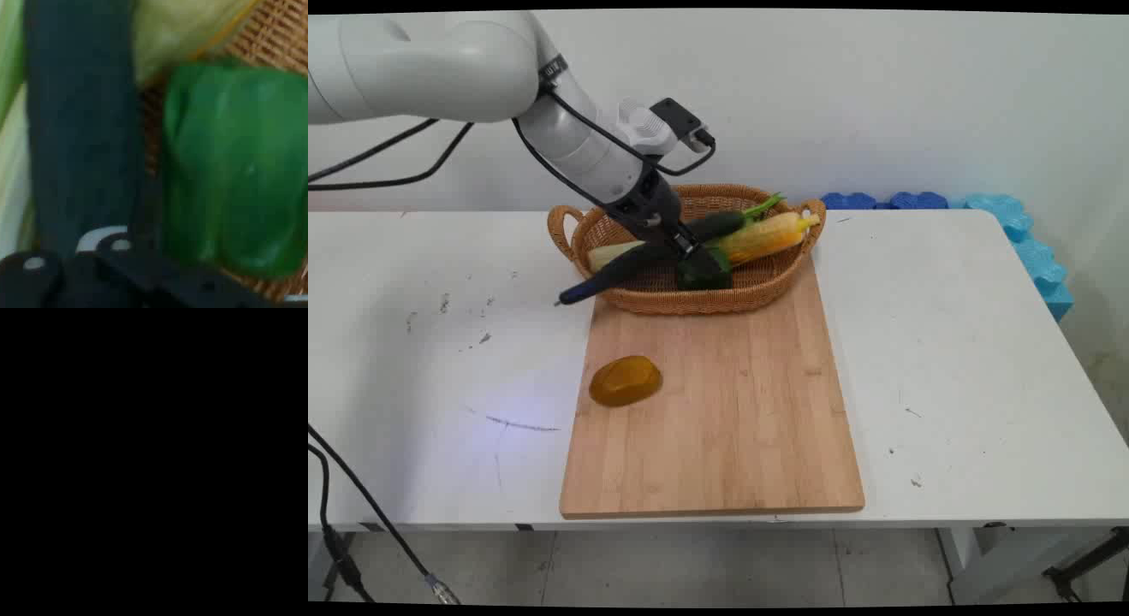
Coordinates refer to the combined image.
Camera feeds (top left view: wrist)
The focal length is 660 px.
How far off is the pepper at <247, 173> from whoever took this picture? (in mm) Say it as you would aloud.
Two hundred thirty-four millimetres.
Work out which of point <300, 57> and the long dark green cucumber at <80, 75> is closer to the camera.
The long dark green cucumber at <80, 75>.
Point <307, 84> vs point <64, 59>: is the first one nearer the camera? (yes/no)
No.
